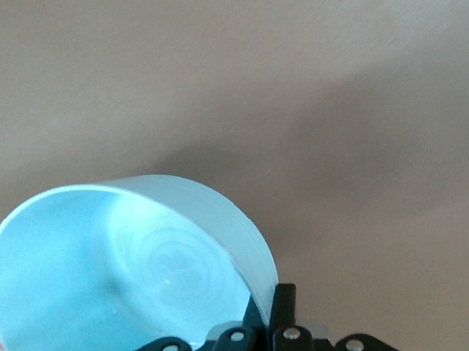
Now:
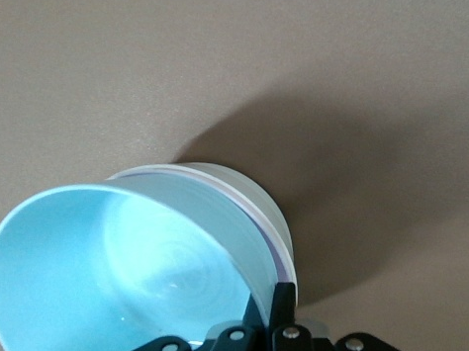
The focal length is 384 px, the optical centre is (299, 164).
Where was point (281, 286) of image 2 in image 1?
on the gripper
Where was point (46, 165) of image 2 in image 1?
out of view
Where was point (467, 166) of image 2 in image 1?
hidden
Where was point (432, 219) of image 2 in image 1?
out of view
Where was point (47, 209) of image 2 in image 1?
moved
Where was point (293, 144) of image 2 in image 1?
hidden
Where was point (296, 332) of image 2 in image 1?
on the gripper
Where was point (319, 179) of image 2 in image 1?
hidden
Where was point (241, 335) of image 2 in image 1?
on the gripper
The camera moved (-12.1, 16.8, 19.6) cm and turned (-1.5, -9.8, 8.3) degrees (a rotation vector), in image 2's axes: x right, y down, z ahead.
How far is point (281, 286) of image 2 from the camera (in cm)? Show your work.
Same point in image 1: it moves with the camera, so can't triangulate
Depth ≈ 15.5 cm
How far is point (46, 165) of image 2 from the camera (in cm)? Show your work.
Same point in image 1: out of view, so can't triangulate
Depth ≈ 22.8 cm
